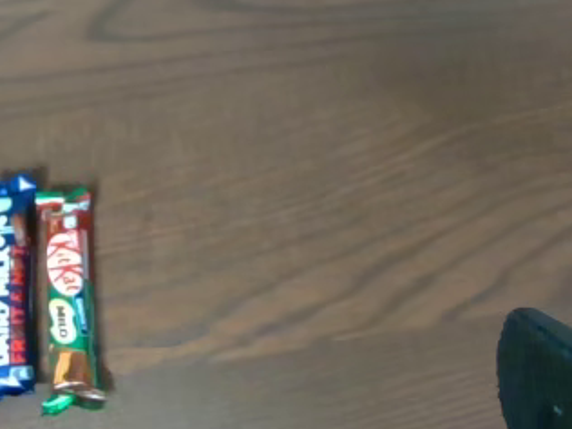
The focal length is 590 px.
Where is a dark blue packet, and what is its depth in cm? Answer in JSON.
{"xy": [6, 192], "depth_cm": 40.6}
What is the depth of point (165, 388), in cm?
36.1
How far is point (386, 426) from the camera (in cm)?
33.6
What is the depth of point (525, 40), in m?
0.413
